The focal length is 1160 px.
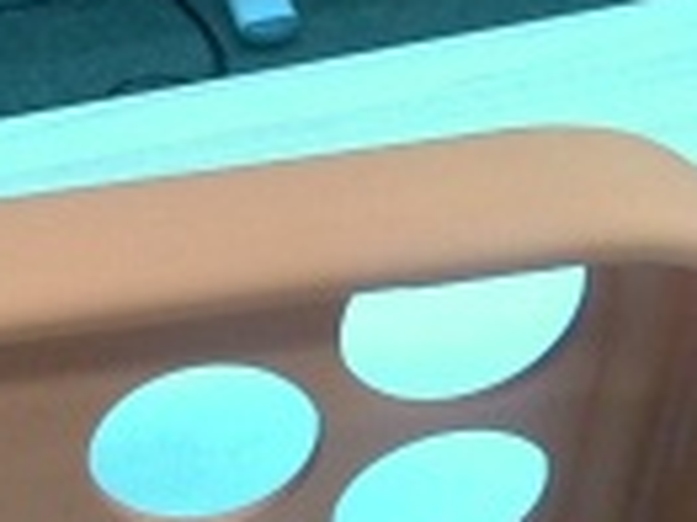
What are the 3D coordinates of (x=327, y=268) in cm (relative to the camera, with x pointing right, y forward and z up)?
(-0.1, 6.6, 0.0)

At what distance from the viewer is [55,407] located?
2.94 inches

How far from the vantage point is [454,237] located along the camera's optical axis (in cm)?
6.8

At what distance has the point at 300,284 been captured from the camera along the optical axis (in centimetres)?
6.5

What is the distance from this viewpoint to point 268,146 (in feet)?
1.050

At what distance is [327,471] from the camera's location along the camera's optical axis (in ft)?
0.275

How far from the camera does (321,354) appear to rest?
0.077 m

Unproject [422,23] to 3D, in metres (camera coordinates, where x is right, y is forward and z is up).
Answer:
(0.078, 1.411, 0.277)

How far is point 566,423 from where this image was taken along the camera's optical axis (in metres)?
0.088

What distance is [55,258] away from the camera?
0.064 metres
